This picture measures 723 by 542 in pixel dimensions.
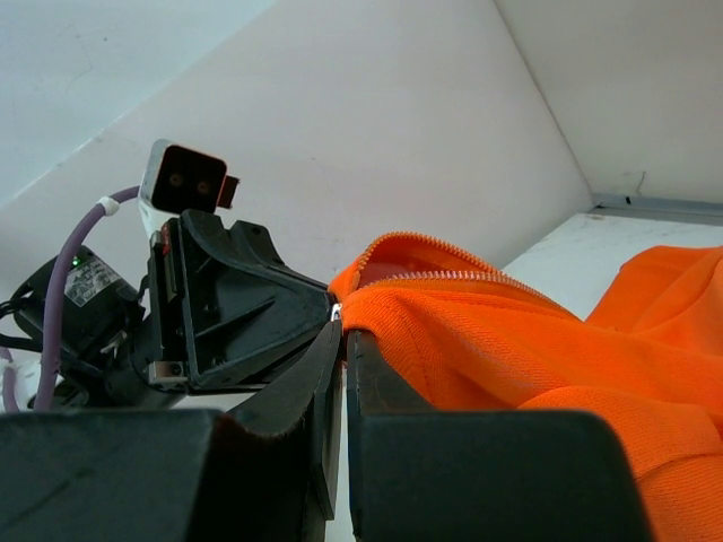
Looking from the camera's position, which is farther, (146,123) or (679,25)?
(146,123)

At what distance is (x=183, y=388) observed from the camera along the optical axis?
0.738 ft

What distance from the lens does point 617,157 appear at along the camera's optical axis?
0.71 metres

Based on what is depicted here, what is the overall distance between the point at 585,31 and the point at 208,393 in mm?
675

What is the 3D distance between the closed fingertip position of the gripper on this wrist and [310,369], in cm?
4.9

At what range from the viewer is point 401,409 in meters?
0.08

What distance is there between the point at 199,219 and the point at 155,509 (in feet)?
0.80

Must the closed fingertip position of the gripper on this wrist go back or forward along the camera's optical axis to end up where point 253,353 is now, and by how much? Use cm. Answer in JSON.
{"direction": "forward", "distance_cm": 5.6}

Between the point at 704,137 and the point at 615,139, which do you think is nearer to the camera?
the point at 704,137

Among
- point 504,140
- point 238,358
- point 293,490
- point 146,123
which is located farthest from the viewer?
point 504,140

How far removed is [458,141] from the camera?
74.8cm

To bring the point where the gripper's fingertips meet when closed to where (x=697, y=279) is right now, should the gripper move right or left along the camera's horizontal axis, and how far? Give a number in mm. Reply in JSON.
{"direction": "right", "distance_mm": 307}

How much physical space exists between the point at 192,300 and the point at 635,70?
64.4 cm

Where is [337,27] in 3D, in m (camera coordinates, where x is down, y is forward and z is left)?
(-0.372, 0.670, 0.040)

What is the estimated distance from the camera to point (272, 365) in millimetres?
219

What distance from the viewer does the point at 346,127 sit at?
2.316ft

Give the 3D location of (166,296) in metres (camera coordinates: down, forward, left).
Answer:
(0.012, 0.245, 0.109)

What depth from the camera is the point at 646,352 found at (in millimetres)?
183

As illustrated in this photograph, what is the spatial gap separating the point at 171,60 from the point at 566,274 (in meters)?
0.66

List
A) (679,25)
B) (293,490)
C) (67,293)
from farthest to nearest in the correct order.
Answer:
(679,25)
(67,293)
(293,490)

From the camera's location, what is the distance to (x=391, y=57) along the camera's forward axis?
69.6 cm

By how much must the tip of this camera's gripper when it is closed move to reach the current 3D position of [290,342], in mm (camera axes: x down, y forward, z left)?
(11, 51, 27)

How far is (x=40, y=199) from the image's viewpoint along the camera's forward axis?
2.106ft

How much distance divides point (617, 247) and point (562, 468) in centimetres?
72.1

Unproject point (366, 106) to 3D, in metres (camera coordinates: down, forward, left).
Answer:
(-0.265, 0.706, -0.004)

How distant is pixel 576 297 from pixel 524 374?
0.52 m

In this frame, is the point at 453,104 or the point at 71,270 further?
the point at 453,104
